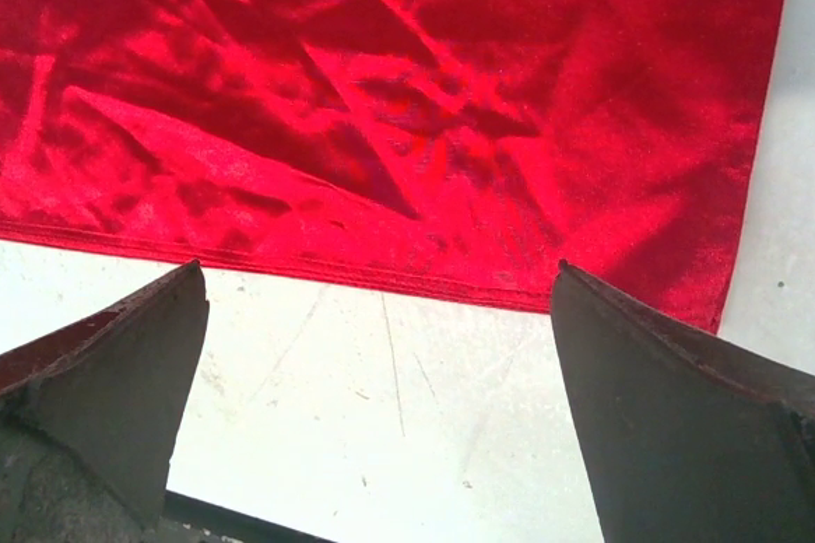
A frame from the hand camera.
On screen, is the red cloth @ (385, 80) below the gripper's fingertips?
No.
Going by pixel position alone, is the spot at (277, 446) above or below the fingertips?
The spot at (277, 446) appears below the fingertips in the picture.
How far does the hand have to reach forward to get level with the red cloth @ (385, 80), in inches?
Still 3 inches.
